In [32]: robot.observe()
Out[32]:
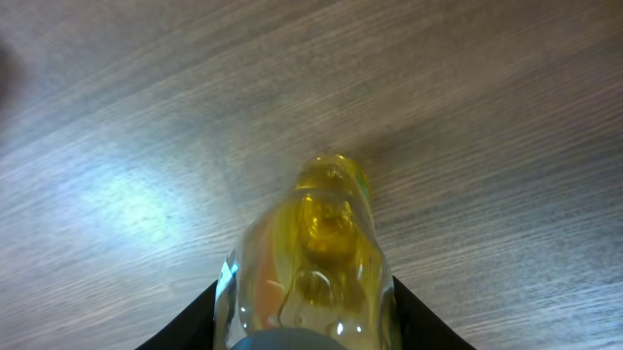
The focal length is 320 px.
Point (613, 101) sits 7.0 in from the camera.
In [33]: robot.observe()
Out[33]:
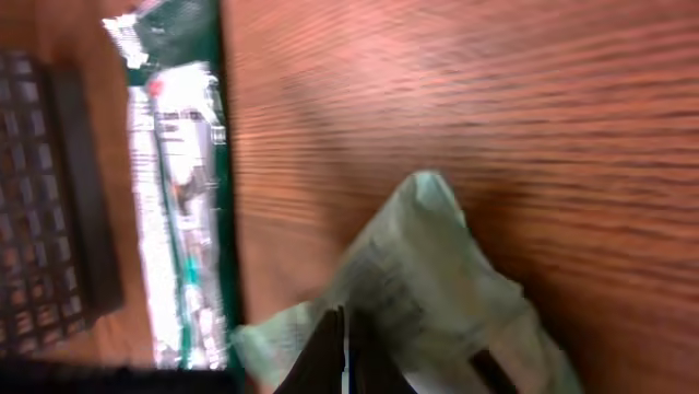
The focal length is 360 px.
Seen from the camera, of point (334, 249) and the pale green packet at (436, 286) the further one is point (334, 249).
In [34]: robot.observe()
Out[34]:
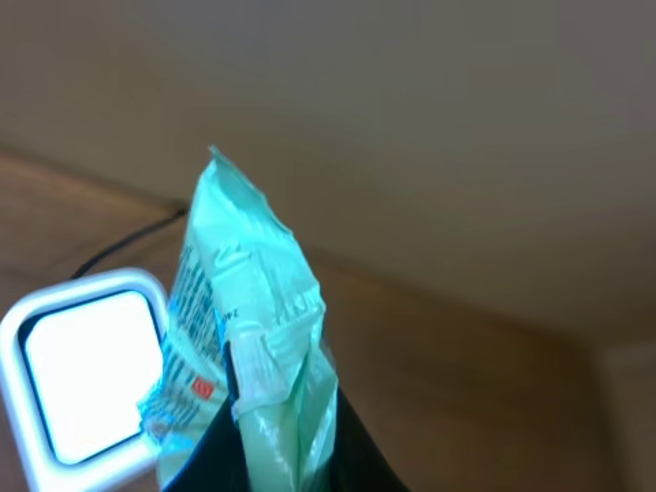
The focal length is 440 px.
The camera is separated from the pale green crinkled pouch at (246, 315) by 3.1 in.
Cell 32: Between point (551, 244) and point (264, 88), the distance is 8.1 in.
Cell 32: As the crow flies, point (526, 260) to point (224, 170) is 8.0 in.
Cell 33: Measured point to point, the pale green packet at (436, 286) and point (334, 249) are 2.3 in apart.
